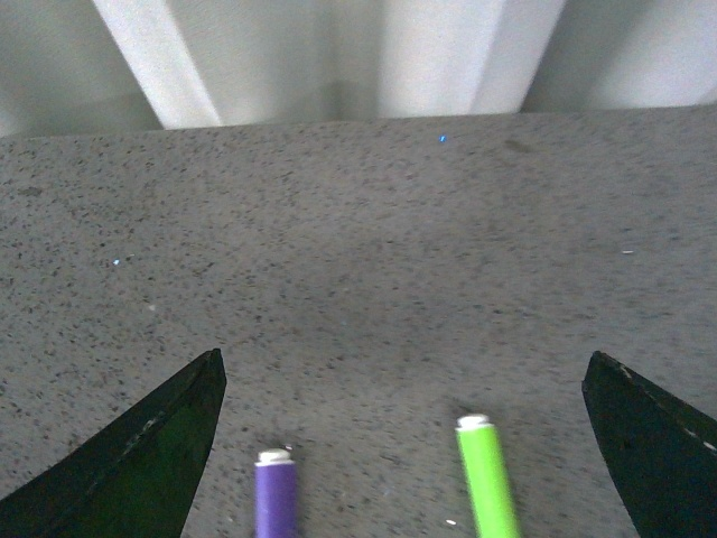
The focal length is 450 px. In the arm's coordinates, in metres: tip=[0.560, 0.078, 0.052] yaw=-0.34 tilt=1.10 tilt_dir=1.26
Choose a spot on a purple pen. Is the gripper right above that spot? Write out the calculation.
Purple pen: at (277, 498)
Where the gripper would land: (385, 463)
Error right in the image ≈ -0.044 m
Error up in the image ≈ -0.016 m
Image right, in the arm's axes = (cos(yaw), sin(yaw)) = (cos(-0.34), sin(-0.34)) = (0.943, -0.333)
Image up, in the arm's axes = (-sin(yaw), cos(yaw)) = (0.333, 0.943)
Move = error right * image right + error up * image up = -0.044 * (0.943, -0.333) + (-0.016) * (0.333, 0.943) = (-0.047, 0.000) m
Goal = tip + move = (0.560, 0.078) + (-0.047, 0.000) = (0.513, 0.078) m
Length of the move = sqrt((-0.047)^2 + 0.000^2) = 0.047 m
Lined up (within 0.02 m)? 0.047 >= 0.02, so no
